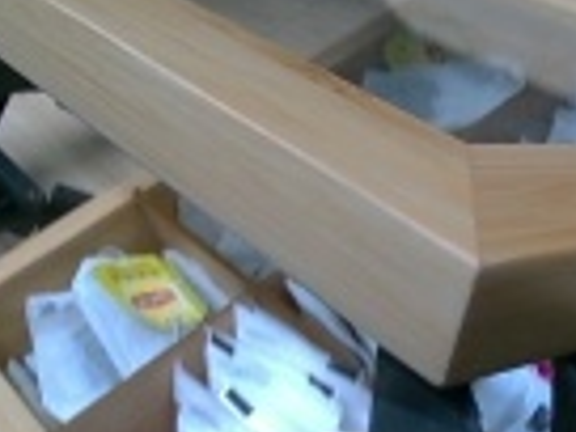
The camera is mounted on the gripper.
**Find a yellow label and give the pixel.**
(137, 294)

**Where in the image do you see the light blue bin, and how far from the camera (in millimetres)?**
no light blue bin in view

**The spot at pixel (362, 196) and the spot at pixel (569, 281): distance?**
21 mm

